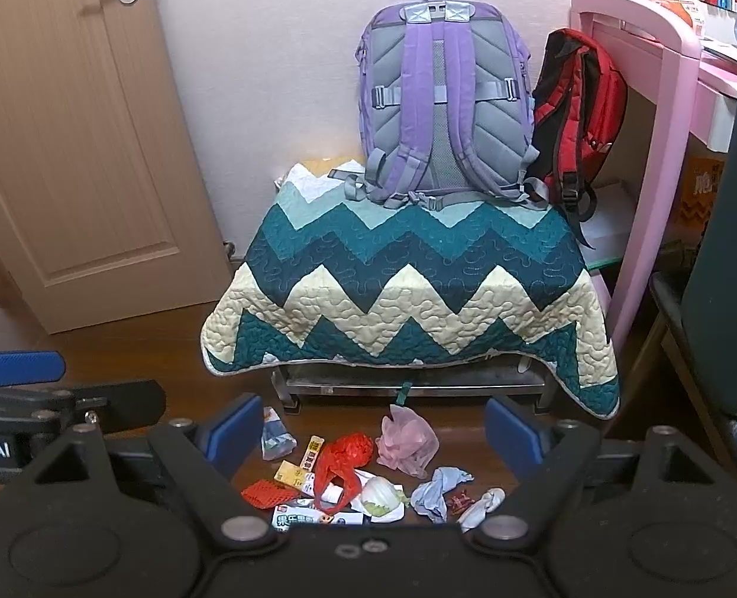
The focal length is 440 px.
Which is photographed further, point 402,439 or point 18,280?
point 18,280

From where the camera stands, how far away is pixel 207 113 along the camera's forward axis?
3.284ft

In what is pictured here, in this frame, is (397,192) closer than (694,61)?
No

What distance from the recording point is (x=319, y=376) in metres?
0.90

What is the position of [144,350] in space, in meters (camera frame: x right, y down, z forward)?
(-0.660, 0.151, 1.172)

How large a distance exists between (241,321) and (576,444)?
2.307 feet

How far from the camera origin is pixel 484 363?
0.86 metres

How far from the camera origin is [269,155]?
3.522 ft

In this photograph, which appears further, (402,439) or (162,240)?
(162,240)

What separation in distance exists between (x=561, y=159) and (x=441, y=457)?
622 millimetres

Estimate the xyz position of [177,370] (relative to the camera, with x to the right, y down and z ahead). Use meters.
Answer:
(-0.516, 0.194, 1.105)

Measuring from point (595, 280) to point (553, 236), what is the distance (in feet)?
0.53

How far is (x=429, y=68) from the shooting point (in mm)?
750

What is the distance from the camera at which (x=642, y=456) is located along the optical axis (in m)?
0.07

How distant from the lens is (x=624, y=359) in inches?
26.96

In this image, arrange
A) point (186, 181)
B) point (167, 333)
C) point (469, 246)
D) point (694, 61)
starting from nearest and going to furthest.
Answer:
point (694, 61), point (469, 246), point (186, 181), point (167, 333)

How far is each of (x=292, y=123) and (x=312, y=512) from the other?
867 mm

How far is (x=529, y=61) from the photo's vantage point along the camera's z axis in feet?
2.72

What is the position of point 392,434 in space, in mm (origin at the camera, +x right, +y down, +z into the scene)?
(45, 259, 815)

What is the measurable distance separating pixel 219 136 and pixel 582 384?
39.86 inches

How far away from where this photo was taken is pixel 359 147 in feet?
3.40

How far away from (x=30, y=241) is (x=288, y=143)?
2.773 ft

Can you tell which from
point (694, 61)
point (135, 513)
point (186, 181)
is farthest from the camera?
point (186, 181)
